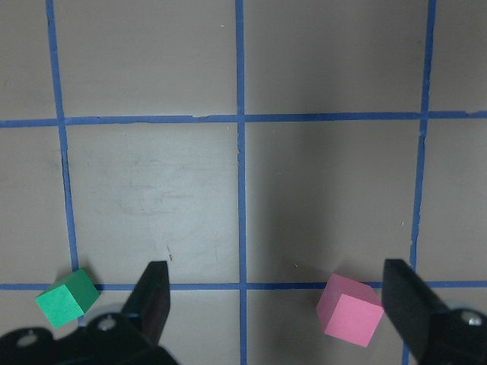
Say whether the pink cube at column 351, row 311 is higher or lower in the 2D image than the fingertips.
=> In the 2D image, the pink cube at column 351, row 311 appears lower than the fingertips.
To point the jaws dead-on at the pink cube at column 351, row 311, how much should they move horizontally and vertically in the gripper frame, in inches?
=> The sideways and vertical offset from the gripper's axis to the pink cube at column 351, row 311 is 4.3 in to the right and 7.0 in down.
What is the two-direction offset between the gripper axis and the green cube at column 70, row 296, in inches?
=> You'd move 9.7 in to the left and 6.6 in down.
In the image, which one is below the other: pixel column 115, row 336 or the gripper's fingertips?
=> In the image, pixel column 115, row 336 is below the gripper's fingertips.
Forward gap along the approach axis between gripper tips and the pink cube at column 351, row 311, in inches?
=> About 10.0 in along the axis.
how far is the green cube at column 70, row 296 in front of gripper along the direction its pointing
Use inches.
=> About 10.2 in along the axis.
